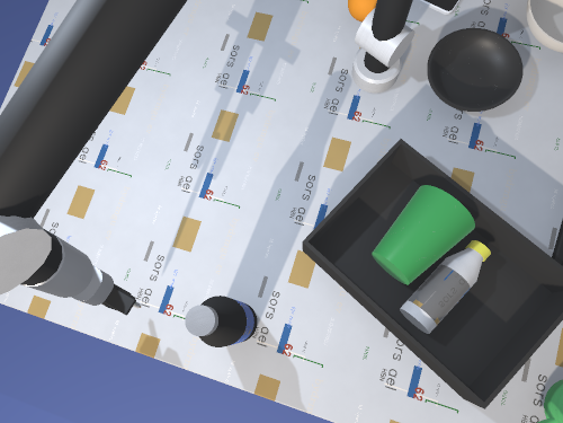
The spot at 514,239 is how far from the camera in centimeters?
58.6 centimetres
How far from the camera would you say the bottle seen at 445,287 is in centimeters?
58.3 centimetres
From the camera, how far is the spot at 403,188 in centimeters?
67.1 centimetres
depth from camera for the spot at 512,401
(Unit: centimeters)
59.0 centimetres
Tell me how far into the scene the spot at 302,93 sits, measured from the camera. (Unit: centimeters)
72.6 centimetres
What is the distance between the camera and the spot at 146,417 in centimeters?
144.2 centimetres
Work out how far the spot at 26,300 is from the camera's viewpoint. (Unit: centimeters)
66.4 centimetres
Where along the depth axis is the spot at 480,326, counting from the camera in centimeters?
61.4 centimetres
